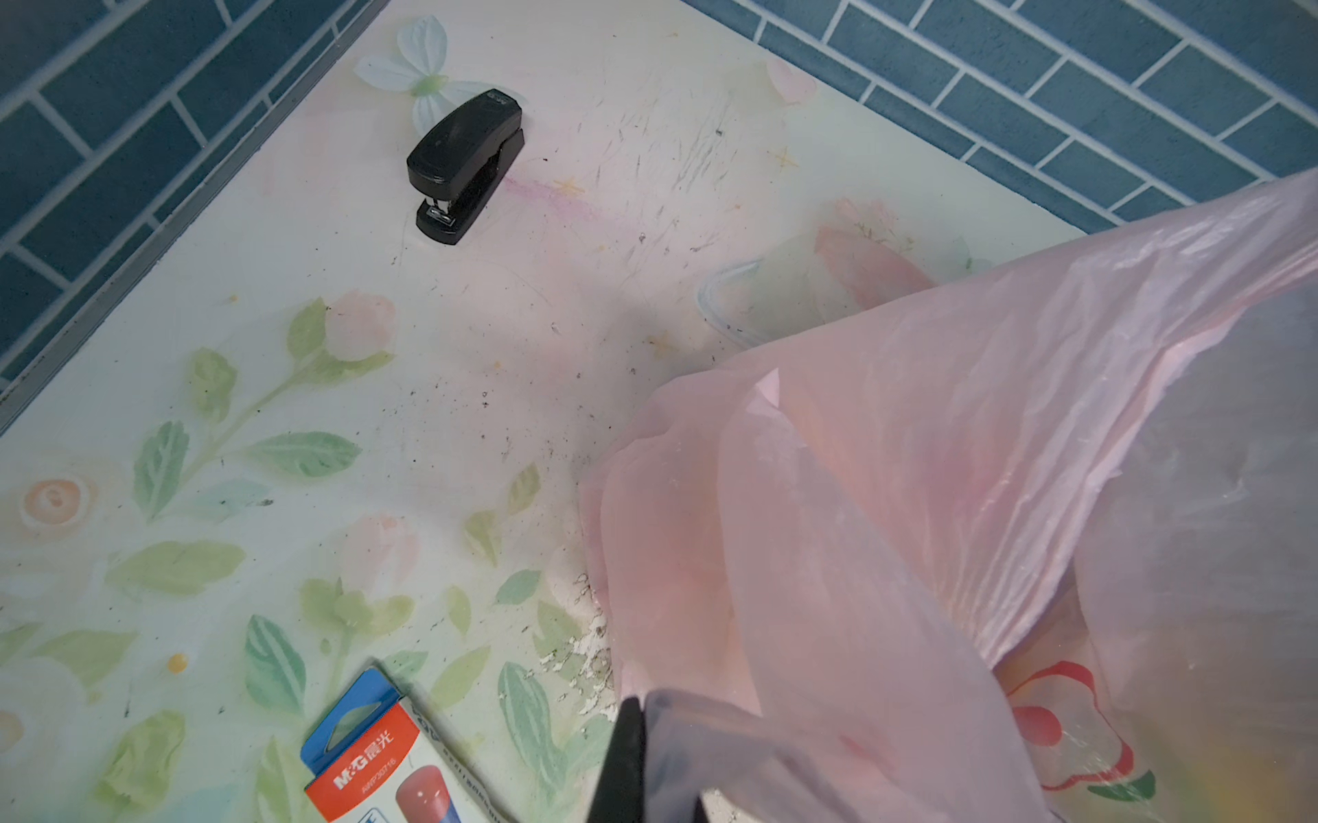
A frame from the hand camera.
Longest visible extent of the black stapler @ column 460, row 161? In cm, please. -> 10.5
